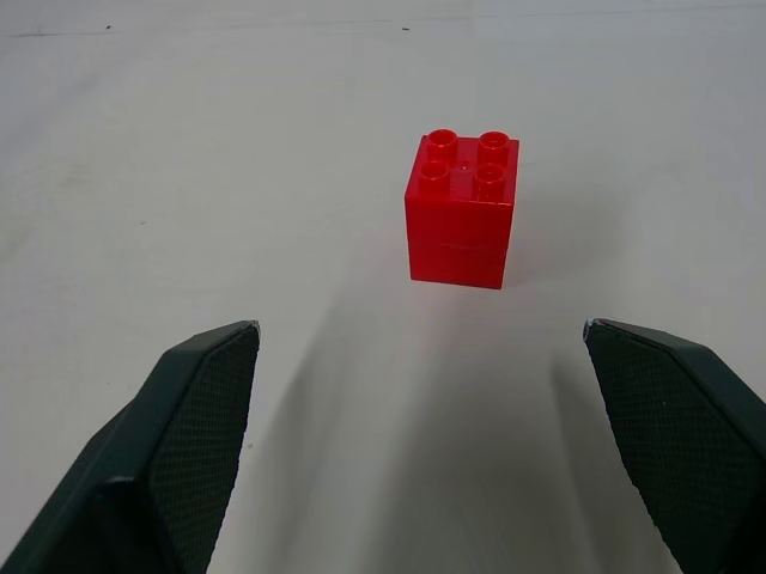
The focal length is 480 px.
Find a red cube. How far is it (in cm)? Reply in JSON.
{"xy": [461, 209], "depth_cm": 12.0}
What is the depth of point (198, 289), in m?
0.153
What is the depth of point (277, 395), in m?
0.127
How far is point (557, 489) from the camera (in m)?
0.103
